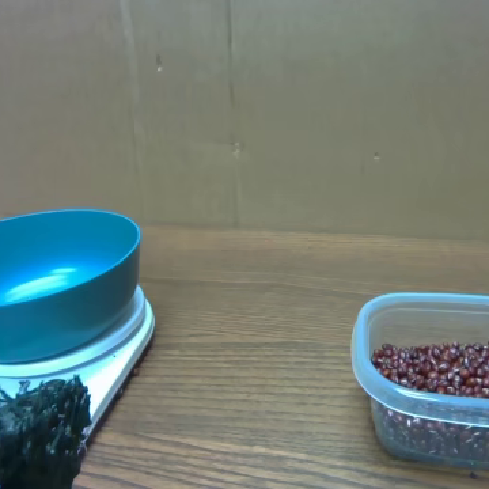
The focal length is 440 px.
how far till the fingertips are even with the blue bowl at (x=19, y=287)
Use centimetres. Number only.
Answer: 27.6
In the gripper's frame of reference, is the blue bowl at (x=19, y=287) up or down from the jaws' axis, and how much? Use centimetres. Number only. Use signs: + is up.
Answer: -13.4
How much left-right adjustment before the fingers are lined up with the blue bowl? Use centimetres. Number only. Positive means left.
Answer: 26.4
